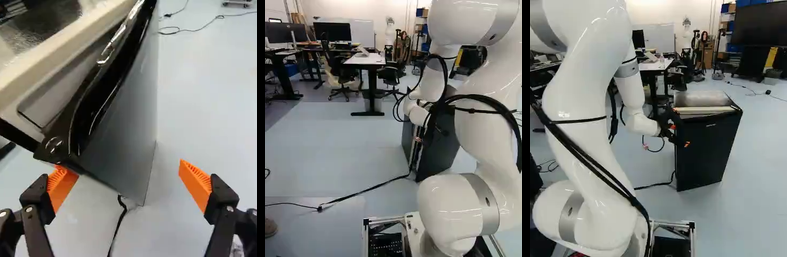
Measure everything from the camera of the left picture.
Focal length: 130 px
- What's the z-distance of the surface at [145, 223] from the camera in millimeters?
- I'd say 691 mm.
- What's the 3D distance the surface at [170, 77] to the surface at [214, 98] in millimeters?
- 482 mm or so.
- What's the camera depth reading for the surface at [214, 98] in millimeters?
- I'd estimate 1128 mm.
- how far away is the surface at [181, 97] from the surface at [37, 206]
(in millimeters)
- The distance is about 1238 mm.
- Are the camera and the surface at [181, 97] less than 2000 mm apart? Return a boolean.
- True
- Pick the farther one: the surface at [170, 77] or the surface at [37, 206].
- the surface at [170, 77]
